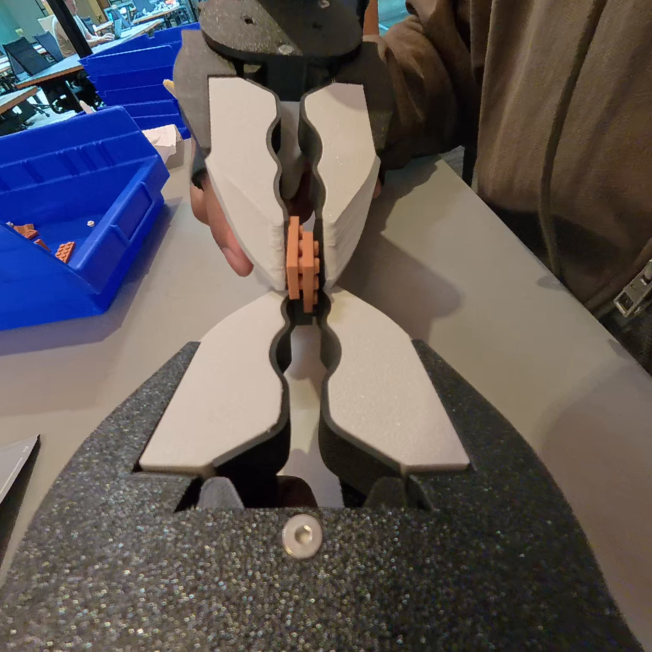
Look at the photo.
Depth order question: does the surface at (558, 165) come after the surface at (410, 282) going away from the camera? Write 1 for yes and 0 for no.

0

The surface at (323, 195) — depth?

0.118m.

Would you say the surface at (324, 309) sits under 0.23m away from the camera? Write 1 for yes and 0 for no.

1

